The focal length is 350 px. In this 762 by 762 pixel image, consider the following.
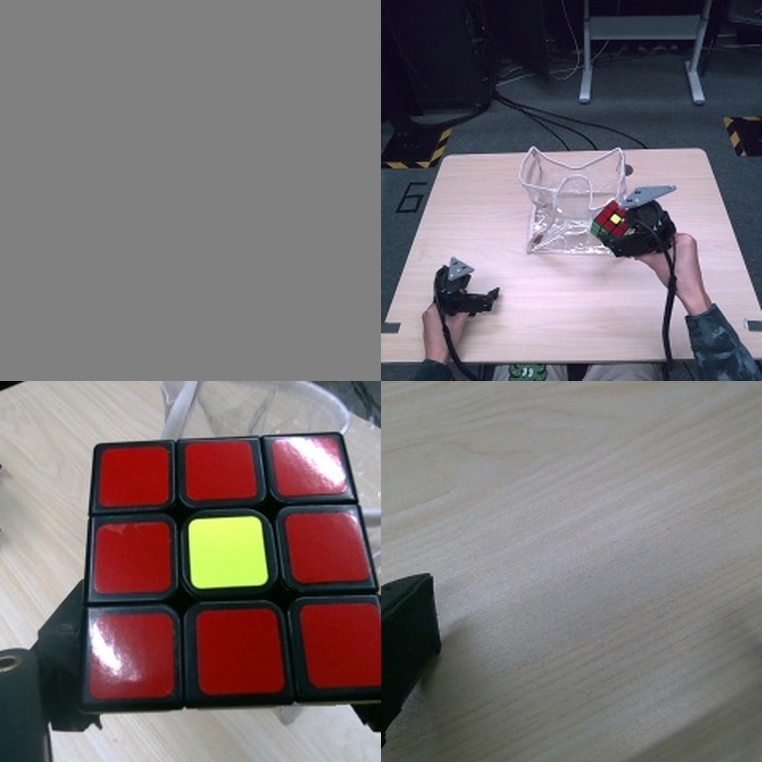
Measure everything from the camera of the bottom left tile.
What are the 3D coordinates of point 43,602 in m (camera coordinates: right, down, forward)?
(-0.133, 0.028, 0.311)

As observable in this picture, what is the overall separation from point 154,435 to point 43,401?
6.65 inches

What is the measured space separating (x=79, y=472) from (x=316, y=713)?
0.344 metres

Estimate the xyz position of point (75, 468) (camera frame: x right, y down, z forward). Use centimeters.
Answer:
(-13.4, -11.9, 39.8)

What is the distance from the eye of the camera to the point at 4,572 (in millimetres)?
327

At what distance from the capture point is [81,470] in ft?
1.305

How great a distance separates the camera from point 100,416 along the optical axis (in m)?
0.448

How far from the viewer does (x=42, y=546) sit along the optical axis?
1.125 feet

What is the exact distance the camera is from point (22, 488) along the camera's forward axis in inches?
15.07

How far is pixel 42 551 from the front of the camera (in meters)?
0.340

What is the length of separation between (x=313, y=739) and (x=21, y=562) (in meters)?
0.299

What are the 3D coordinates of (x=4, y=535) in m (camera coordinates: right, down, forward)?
(-0.190, -0.036, 0.349)

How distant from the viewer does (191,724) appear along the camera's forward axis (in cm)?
26.2

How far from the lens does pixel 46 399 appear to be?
0.465 meters

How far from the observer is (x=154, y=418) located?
44.9cm
